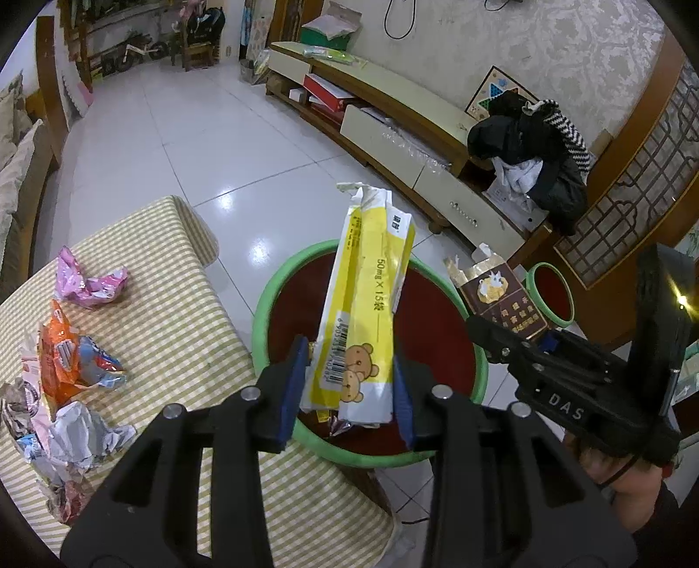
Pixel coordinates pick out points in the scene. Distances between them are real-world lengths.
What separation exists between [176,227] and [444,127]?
0.895m

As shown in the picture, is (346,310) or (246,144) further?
(246,144)

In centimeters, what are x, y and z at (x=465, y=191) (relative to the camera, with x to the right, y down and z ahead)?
(42.4, -30.2, 87.7)

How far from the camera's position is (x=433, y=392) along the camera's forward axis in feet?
0.245

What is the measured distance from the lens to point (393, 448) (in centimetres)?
20.7

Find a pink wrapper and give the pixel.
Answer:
(90, 282)

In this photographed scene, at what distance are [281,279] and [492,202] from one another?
0.897 metres

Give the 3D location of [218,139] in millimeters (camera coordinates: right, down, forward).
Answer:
(-657, -684, 1129)

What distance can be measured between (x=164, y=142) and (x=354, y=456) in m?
1.556

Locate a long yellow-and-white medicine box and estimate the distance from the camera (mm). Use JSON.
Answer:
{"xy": [371, 289], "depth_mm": 113}

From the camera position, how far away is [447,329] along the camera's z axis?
31.8cm

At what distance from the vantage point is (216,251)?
492 millimetres

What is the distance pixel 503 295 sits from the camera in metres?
0.168

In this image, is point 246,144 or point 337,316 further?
point 246,144

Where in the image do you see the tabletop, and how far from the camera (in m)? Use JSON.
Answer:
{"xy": [175, 315], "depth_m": 0.238}

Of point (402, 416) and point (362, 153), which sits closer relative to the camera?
point (402, 416)

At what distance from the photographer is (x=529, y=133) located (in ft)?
2.073

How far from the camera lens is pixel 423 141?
93.8 centimetres

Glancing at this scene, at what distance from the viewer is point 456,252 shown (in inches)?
41.03

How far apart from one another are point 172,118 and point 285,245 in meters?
1.278

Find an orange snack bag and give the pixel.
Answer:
[72,363]
